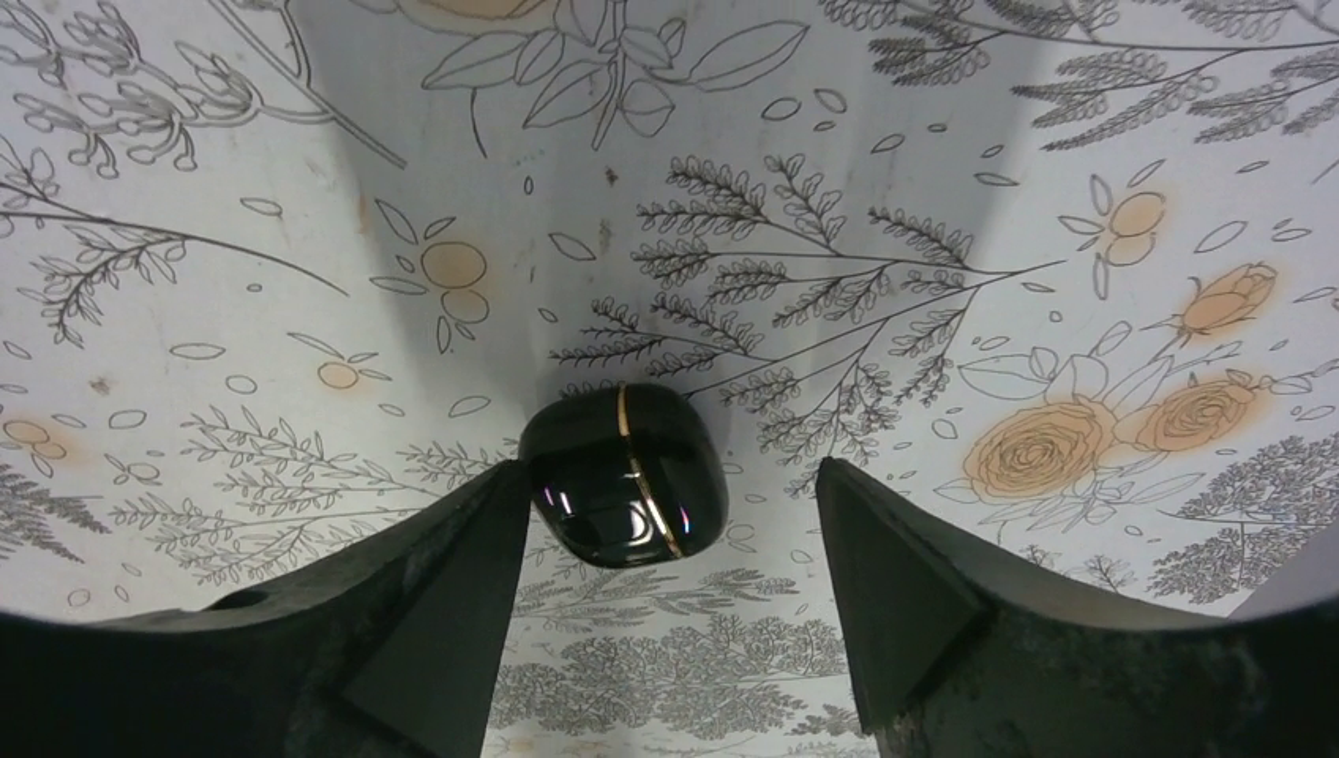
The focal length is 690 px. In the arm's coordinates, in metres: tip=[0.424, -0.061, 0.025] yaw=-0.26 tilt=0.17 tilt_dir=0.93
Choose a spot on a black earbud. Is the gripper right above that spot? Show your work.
Black earbud: at (621, 458)
Spot straight below the gripper: (672, 470)
Gap right in the image: about -0.012 m
Gap up in the image: about 0.005 m
Image right, in the arm's axes = (cos(yaw), sin(yaw)) = (cos(-0.26), sin(-0.26)) = (0.966, -0.257)
Image up, in the arm's axes = (-sin(yaw), cos(yaw)) = (0.257, 0.966)
Move = gap right * image right + gap up * image up = -0.012 * (0.966, -0.257) + 0.005 * (0.257, 0.966) = (-0.010, 0.008) m
Target = tip + move = (0.424, -0.061) + (-0.010, 0.008) = (0.414, -0.053) m
Distance to move = sqrt((-0.010)^2 + 0.008^2) = 0.013 m
Lined up (within 0.02 m)? 0.013 < 0.02, so yes
